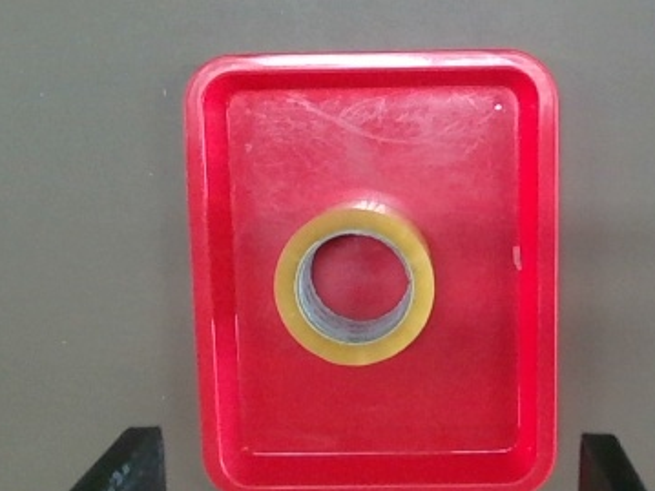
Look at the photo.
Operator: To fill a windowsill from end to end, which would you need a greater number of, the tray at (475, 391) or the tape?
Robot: the tape
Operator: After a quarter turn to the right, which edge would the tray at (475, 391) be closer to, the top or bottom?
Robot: bottom
